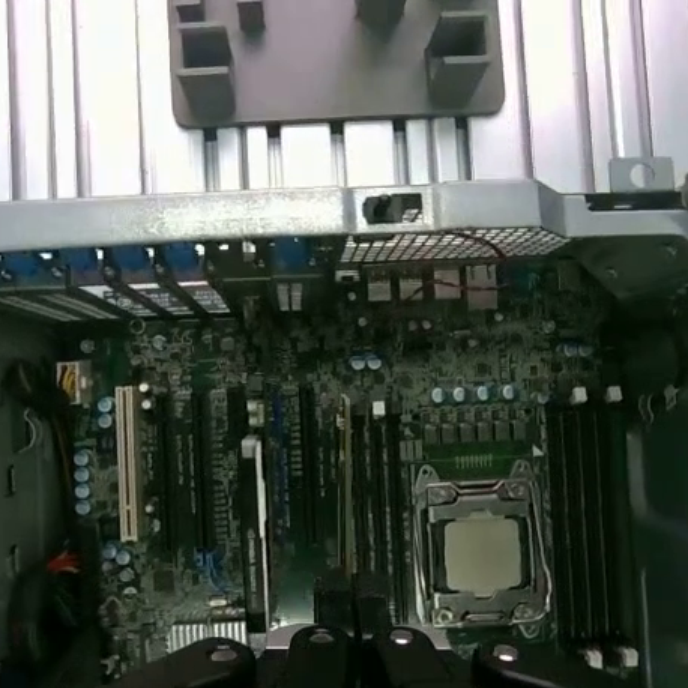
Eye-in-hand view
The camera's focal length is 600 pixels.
How about the processor, does it exceed 3 cm across? Return JSON. -> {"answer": true}
Depth of the processor from the viewer? Use cm. Return JSON. -> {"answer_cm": 33.7}
